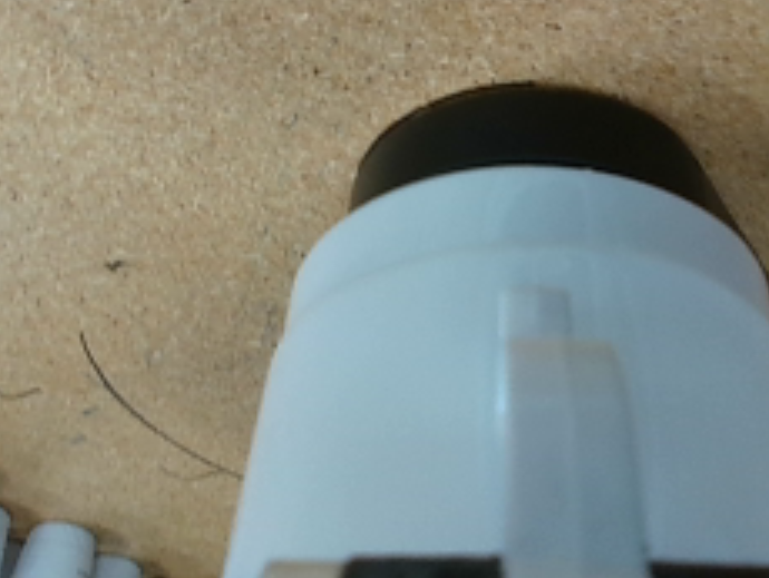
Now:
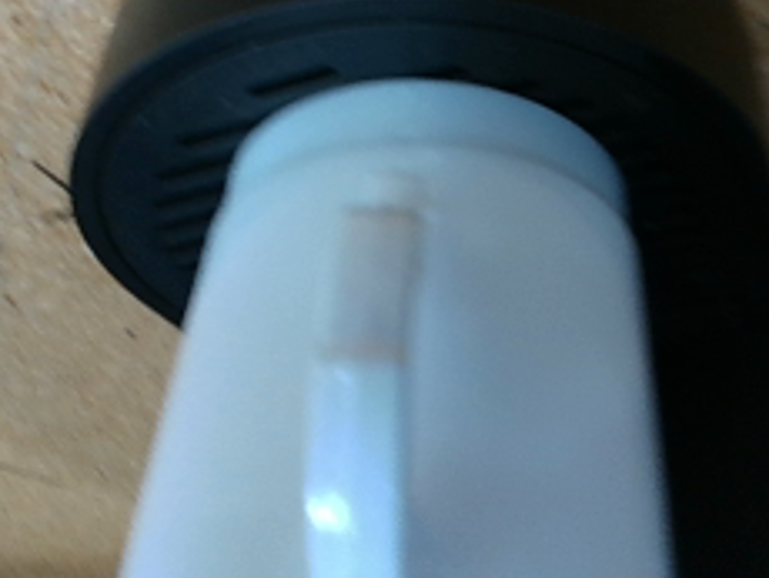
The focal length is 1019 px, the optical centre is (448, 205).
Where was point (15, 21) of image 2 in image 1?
[303, 178]
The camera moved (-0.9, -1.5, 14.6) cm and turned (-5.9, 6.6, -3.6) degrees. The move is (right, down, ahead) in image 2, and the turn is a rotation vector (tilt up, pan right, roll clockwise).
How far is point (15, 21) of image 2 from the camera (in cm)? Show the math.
Same point in image 1: (303, 178)
Lens distortion: small
Corrected for the turn = (303, 178) rotated by (5.9, -6.6, 3.6) degrees = (184, 57)
Shift in x = 184 - 15 = 169 px
Pixels from centre = 184 - 448 = -264 px
Depth = (focal length * move right - pixels from centre * move ahead) / shift = (1019 * (-0.9) - (-264) * 14.6) / 169 = (-917.1 - (-3854.4)) / 169 = 2937.3 / 169 = 17.4 cm
